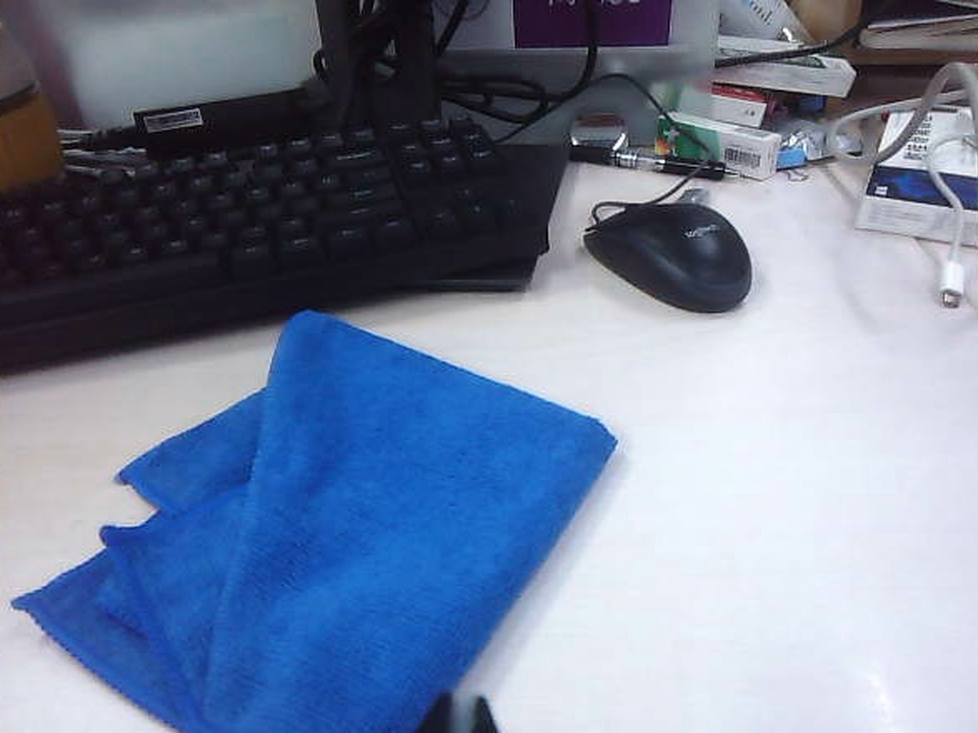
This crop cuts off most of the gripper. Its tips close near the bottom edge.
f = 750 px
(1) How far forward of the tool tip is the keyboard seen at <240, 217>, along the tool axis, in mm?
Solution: 333 mm.
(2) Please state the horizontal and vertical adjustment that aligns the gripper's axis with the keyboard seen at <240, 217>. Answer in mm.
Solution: 150 mm left, 30 mm down.
